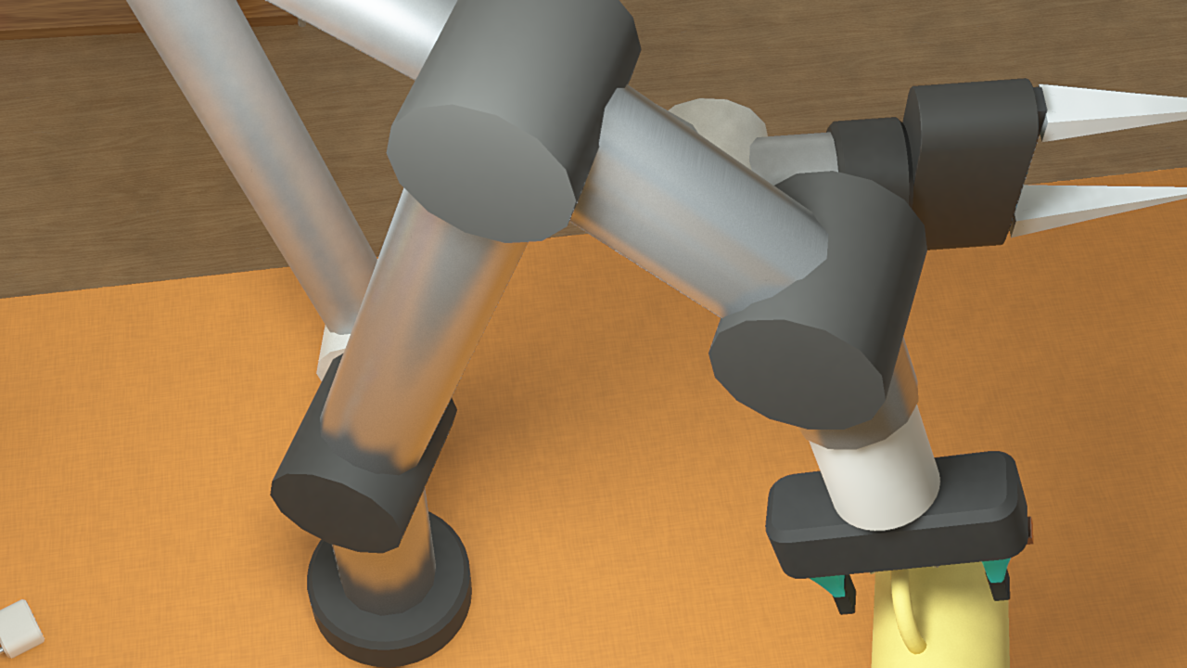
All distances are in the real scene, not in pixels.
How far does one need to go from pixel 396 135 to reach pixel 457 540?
1.705ft

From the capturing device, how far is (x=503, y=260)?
0.81m

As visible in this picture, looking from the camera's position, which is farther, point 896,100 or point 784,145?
point 896,100

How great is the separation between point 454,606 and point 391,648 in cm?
5.0

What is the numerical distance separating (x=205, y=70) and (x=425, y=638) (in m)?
0.41

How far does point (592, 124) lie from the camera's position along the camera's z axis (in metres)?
0.73

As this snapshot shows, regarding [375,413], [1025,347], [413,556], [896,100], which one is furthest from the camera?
[896,100]

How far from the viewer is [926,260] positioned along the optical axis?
4.526 ft

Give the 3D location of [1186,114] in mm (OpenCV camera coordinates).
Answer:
(322, -119, 965)

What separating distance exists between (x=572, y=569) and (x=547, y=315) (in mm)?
216

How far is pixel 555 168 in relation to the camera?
711 mm

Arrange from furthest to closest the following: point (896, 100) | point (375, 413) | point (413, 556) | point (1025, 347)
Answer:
point (896, 100)
point (1025, 347)
point (413, 556)
point (375, 413)

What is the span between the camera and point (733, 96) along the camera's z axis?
2.29 m

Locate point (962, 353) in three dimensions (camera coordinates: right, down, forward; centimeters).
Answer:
(27.6, 1.4, 132.9)

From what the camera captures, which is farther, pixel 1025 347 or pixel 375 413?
pixel 1025 347

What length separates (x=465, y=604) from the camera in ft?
3.89

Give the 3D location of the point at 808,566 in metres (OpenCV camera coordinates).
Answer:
(0.113, 0.123, 0.937)

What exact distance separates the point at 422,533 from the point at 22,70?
1.44 meters

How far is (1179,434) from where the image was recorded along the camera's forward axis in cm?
129.0

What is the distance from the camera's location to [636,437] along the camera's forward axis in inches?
50.58

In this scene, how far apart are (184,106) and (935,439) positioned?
131.2 centimetres

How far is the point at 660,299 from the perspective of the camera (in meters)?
1.36

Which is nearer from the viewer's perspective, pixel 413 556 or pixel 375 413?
pixel 375 413
